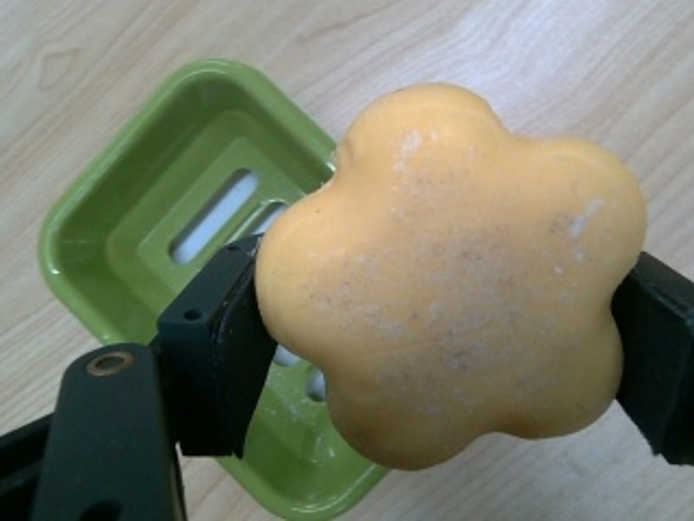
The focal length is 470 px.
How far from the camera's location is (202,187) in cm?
17.0

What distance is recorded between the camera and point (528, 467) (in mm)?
164

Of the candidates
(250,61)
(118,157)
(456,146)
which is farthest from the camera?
(250,61)

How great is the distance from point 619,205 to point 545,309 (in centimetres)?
1.9

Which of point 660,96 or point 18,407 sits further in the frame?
point 18,407

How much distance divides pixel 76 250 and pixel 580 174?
15.0cm

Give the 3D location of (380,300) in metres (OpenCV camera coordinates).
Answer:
(0.005, 0.006, 0.070)

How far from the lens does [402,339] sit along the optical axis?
7.1 cm

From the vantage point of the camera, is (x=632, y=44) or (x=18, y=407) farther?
(x=18, y=407)

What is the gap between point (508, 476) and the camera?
165 millimetres

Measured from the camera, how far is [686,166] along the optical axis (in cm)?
15.4

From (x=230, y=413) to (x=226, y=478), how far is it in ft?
0.402

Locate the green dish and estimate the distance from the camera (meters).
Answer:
(124,205), 0.161 meters

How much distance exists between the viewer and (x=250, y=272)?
84 millimetres

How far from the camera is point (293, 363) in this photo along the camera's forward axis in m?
0.164

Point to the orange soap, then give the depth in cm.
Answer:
[452,270], 6.9 cm

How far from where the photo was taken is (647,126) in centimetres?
15.5

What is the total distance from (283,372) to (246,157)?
7.6 cm

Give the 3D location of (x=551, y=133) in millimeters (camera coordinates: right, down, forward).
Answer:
(72, -45, 160)
